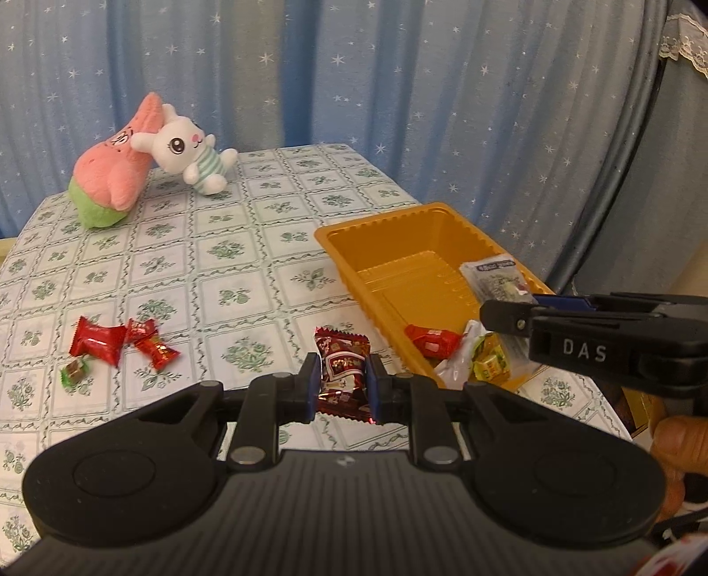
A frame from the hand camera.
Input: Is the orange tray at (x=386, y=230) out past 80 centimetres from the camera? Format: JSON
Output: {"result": false}
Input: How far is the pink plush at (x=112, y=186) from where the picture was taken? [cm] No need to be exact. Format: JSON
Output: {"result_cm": 39}
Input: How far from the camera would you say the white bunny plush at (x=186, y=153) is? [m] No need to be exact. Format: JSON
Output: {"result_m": 0.48}
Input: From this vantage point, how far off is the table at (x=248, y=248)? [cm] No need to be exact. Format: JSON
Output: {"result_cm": 45}
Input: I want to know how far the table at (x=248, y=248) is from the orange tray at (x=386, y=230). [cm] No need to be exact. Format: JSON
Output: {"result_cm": 19}
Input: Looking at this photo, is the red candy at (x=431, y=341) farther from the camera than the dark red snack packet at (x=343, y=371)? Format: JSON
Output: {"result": true}
